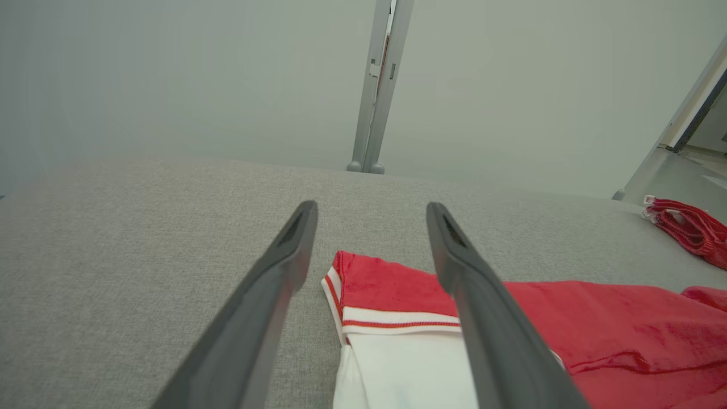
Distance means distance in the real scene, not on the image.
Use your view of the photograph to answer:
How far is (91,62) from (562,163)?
126.7 centimetres

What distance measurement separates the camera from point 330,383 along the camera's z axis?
0.567 ft

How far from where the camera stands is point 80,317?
17.7cm

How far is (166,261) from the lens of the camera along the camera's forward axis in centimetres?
22.6

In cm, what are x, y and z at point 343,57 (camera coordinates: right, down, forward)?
(-4.8, -31.3, 62.6)

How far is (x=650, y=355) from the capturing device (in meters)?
0.216

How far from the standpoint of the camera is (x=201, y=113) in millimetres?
638

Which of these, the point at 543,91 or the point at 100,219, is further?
the point at 543,91

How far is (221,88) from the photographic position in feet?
2.029

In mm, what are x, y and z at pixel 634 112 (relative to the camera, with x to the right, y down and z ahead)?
(828, -254, 815)

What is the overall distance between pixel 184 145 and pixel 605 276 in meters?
0.835

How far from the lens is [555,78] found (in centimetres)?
72.3

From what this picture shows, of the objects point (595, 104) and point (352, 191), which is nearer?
point (352, 191)

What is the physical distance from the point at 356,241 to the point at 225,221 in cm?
13.6

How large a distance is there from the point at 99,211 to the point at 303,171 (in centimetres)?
22.9

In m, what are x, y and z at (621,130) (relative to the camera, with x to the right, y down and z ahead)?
(0.809, -0.202, 0.845)

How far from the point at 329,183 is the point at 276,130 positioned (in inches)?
14.85

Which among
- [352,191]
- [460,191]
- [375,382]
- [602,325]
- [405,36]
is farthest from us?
[405,36]

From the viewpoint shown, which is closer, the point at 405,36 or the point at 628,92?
the point at 405,36

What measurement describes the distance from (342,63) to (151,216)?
1.679 ft

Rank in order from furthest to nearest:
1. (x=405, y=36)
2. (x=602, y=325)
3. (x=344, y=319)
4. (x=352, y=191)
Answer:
(x=405, y=36), (x=352, y=191), (x=602, y=325), (x=344, y=319)

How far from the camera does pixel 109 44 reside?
0.536 metres

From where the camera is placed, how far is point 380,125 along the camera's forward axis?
2.374 ft
